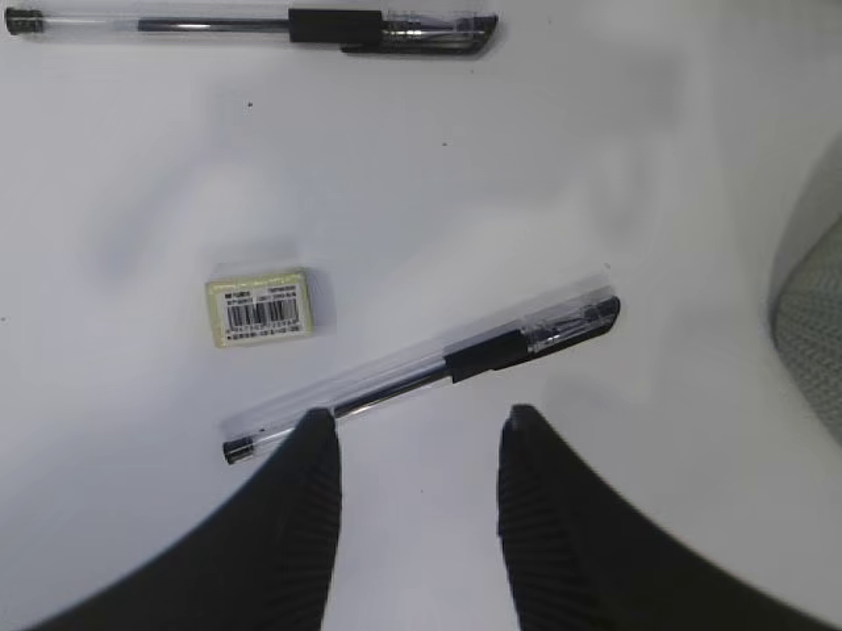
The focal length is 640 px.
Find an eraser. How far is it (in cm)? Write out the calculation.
Location: (259, 305)
Endpoints: (210, 315), (309, 300)
Span in the image = √((309 − 210)² + (315 − 300)²) = 100 px
True span ≈ 3.2 cm
Depth = focal length × true span / span in the image = 640 × 3.2 / 100 = 20.5 cm
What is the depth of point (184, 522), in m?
0.231
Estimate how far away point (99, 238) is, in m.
0.213
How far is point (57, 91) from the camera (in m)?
0.205
